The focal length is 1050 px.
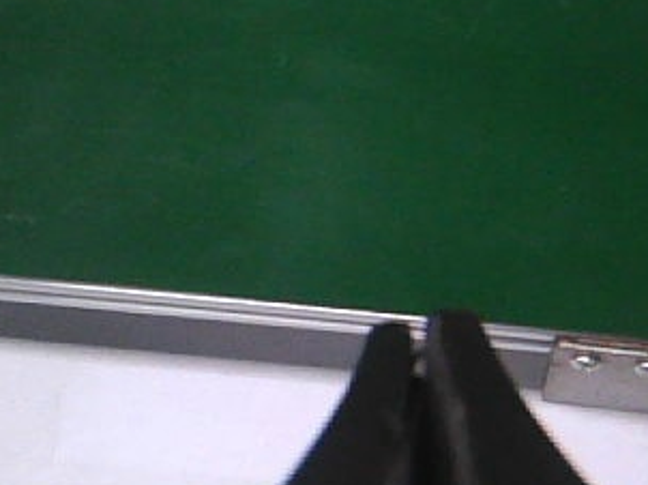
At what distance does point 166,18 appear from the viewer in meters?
0.305

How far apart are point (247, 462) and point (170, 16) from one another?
0.135m

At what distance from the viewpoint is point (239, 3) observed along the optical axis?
0.304 meters

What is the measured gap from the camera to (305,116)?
0.951ft

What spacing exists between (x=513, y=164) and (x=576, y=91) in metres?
0.028

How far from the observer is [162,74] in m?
0.299

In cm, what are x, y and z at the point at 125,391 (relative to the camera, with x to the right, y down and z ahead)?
(-6.1, 4.5, 34.5)

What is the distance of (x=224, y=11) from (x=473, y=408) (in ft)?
0.752

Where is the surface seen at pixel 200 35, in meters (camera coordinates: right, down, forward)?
(-0.035, -0.059, 0.302)

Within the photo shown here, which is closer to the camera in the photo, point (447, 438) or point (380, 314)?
point (447, 438)

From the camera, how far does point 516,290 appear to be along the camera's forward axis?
10.50 inches

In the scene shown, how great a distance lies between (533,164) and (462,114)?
0.024m

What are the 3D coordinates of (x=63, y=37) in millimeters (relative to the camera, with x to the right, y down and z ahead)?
(-74, -59, 307)

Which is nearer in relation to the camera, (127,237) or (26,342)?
(127,237)

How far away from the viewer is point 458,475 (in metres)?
0.085

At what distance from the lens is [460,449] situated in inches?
3.44

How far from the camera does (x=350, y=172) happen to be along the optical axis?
0.928 ft

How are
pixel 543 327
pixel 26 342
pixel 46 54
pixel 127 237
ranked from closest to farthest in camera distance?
pixel 543 327
pixel 127 237
pixel 46 54
pixel 26 342

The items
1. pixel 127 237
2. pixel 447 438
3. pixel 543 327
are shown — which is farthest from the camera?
pixel 127 237

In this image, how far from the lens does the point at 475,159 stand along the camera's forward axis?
279 mm

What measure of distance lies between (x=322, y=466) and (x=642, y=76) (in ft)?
0.730

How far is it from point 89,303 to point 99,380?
6.7cm

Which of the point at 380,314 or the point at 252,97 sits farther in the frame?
the point at 252,97
